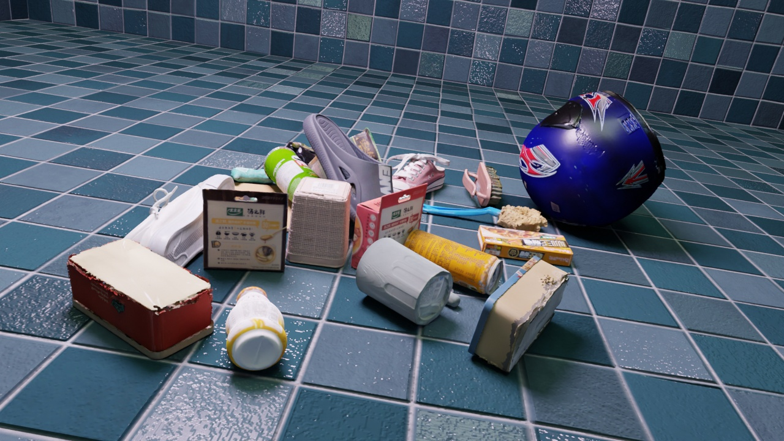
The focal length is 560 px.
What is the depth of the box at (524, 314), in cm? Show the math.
Opposite edges: (551, 264), (483, 359)
True size across the line of sight ≈ 14.6 cm
Size in pixels = √((551 - 483)² + (359 - 264)²) = 117 px
Distance from the camera = focal length · true size / size in pixels = 560 · 14.6 / 117 = 69.9 cm
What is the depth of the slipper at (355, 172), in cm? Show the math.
Opposite edges: (314, 113), (364, 202)
True size across the line of sight ≈ 17.1 cm
Size in pixels = √((364 - 314)² + (202 - 113)²) = 102 px
Distance from the camera = focal length · true size / size in pixels = 560 · 17.1 / 102 = 93.9 cm
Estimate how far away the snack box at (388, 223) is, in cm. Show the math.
Opposite edges: (425, 184), (353, 268)
True size across the line of sight ≈ 16.8 cm
Size in pixels = √((425 - 353)² + (268 - 184)²) = 111 px
Distance from the camera = focal length · true size / size in pixels = 560 · 16.8 / 111 = 84.8 cm
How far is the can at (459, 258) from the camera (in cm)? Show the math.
Opposite edges: (404, 242), (500, 279)
True size across the line of sight ≈ 15.5 cm
Size in pixels = √((500 - 404)² + (279 - 242)²) = 103 px
Distance from the camera = focal length · true size / size in pixels = 560 · 15.5 / 103 = 84.3 cm
